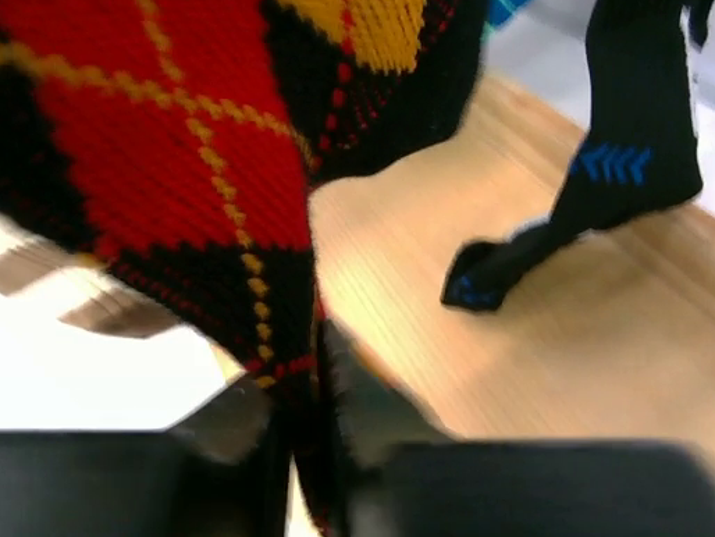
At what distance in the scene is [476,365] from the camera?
29.3 centimetres

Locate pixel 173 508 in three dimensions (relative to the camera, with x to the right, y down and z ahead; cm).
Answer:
(-1.1, 1.4, 3.2)

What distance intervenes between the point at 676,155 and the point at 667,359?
10.2 centimetres

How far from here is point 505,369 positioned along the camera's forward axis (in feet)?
0.95

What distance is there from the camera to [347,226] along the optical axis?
14.26 inches

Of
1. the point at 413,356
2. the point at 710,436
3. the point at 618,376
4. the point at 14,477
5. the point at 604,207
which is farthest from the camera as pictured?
the point at 413,356

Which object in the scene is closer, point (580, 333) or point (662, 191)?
point (662, 191)

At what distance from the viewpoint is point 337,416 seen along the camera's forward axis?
82 mm

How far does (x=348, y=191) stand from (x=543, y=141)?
0.13m

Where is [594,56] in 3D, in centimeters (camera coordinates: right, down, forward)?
(9.1, -8.1, 21.1)

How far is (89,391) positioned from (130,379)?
1.13 inches

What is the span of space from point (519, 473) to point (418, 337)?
0.907ft

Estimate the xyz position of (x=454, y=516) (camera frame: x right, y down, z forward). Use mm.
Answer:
(6, 14, 32)

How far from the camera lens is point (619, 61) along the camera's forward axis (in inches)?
8.40

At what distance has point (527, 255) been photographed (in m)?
0.26

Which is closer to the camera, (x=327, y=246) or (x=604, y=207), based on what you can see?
(x=604, y=207)

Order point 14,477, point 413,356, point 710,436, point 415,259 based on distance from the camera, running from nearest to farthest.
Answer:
point 14,477
point 710,436
point 413,356
point 415,259

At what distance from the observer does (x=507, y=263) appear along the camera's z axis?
0.26m

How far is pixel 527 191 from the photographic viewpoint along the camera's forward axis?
0.34 m

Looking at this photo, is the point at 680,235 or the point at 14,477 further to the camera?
the point at 680,235

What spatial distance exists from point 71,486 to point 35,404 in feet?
1.23

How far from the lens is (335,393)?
0.308 feet

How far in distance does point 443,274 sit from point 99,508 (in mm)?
303
